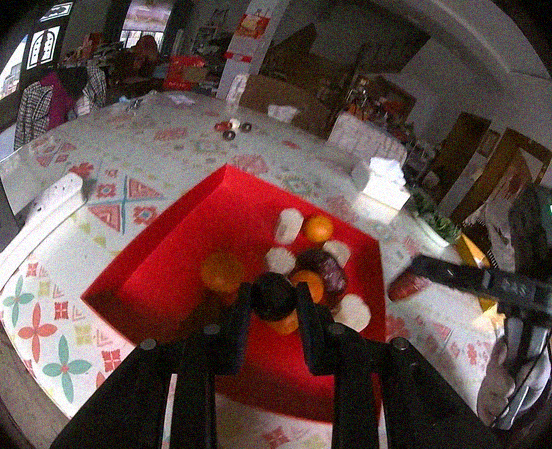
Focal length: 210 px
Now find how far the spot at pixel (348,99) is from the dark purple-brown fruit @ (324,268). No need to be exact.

A straight line from the dark purple-brown fruit @ (324,268) to the spot at pixel (348,99) would be 2871 mm long.

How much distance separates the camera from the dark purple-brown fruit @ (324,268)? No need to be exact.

Seen from the camera, the dark purple-brown fruit @ (324,268) lies at a depth of 191 mm.

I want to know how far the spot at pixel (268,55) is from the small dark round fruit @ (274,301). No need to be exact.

The spot at pixel (268,55) and the small dark round fruit @ (274,301) are 3668 mm apart.

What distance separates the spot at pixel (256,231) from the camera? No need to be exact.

The scene depth at the spot at pixel (256,231) is 238 mm.

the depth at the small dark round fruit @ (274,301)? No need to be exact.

The z-distance from the camera to the small dark round fruit @ (274,301) is 101 mm.

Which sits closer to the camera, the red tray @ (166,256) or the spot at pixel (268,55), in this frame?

Looking at the red tray @ (166,256) and the spot at pixel (268,55), the camera sits closer to the red tray @ (166,256).

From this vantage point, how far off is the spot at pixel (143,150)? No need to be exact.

The camera is separated from the spot at pixel (143,150) by 284 mm.

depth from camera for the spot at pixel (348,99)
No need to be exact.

The spot at pixel (348,99) is at a depth of 2258 mm.

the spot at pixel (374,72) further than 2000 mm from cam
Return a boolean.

True

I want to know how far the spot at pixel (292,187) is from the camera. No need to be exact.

The spot at pixel (292,187) sits 347 mm from the camera.

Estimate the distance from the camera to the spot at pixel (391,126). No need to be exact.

The distance from the camera to the spot at pixel (391,126) is 2315 mm.

